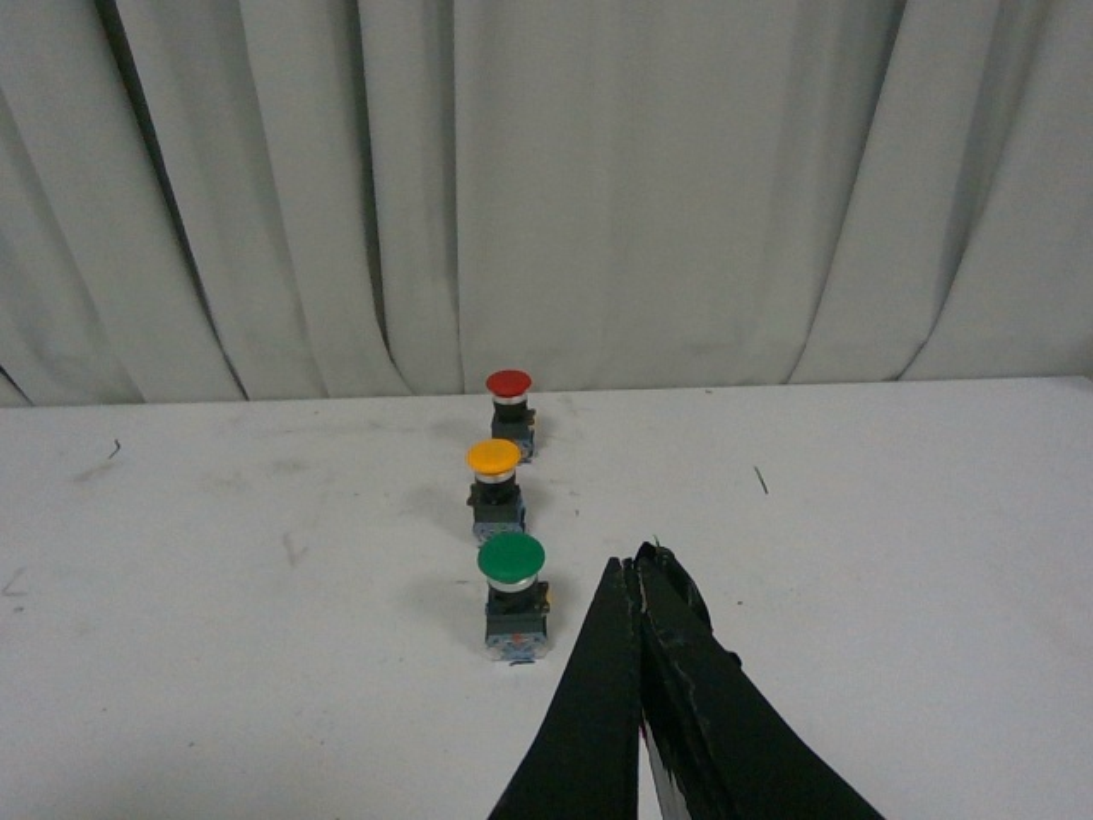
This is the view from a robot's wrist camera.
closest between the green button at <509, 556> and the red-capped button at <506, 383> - the green button
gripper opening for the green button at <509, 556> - 3.6 centimeters
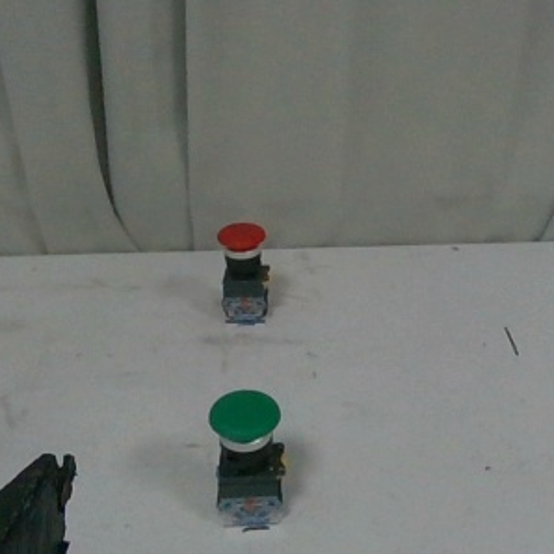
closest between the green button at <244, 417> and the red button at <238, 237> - the green button
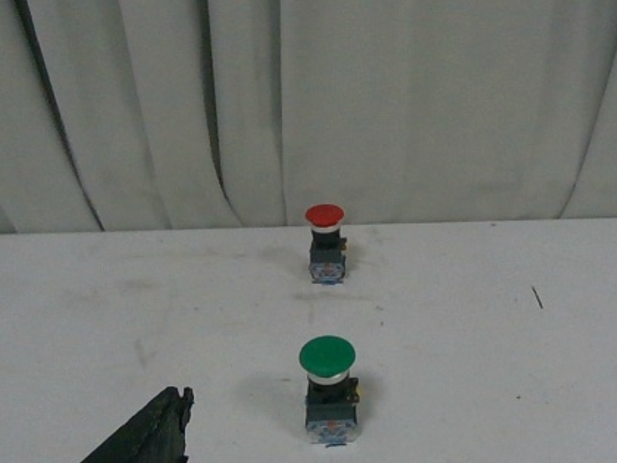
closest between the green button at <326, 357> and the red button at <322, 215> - the green button
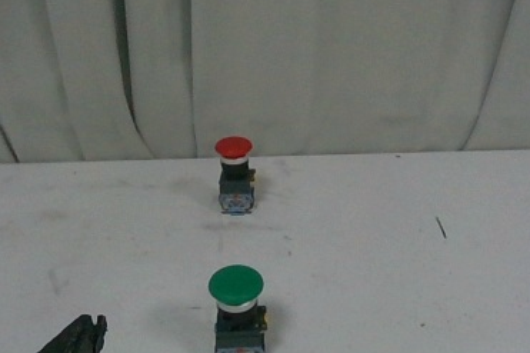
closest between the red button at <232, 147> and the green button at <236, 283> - the green button
